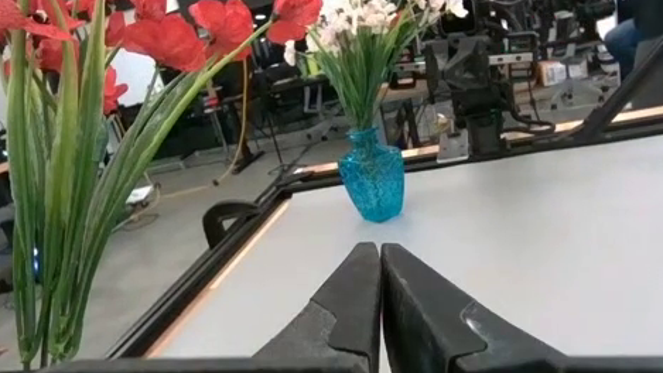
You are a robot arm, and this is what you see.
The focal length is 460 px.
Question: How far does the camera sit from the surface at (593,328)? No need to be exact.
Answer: Maybe 34 cm.

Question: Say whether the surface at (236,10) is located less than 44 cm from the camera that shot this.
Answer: yes

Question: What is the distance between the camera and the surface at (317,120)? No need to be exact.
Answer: It's 491 cm away.

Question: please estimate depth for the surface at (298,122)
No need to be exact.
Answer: It's about 494 cm away.

